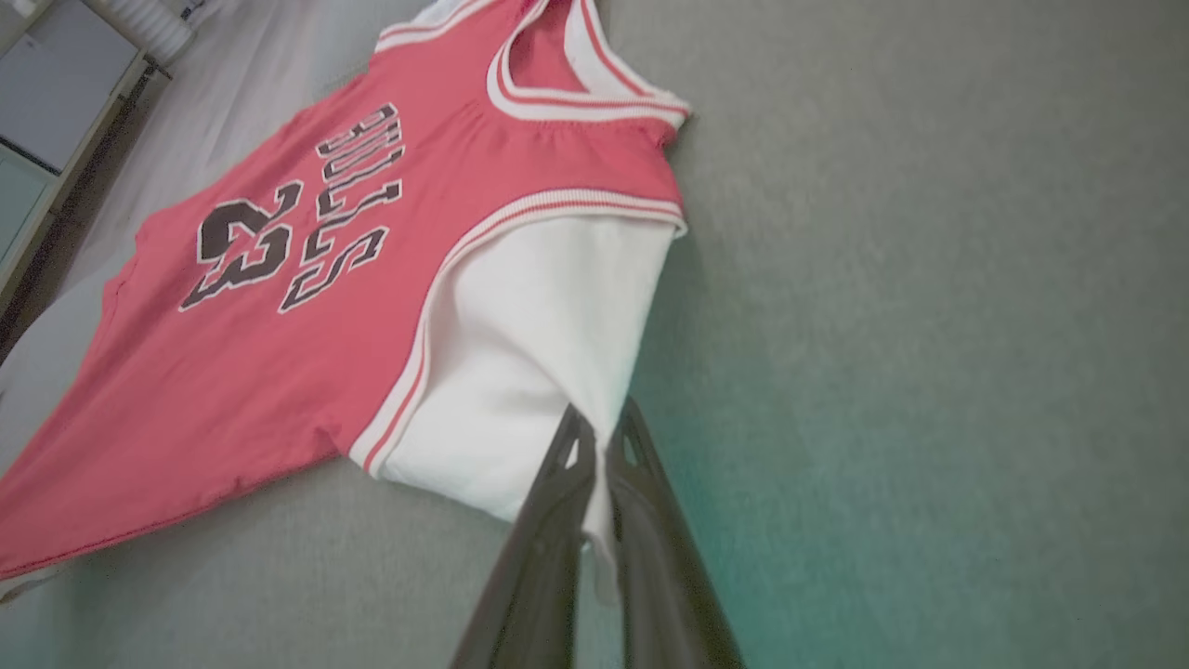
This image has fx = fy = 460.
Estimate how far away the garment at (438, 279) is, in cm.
21.3
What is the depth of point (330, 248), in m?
0.237
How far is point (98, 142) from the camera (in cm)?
189.4
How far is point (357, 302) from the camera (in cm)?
21.1
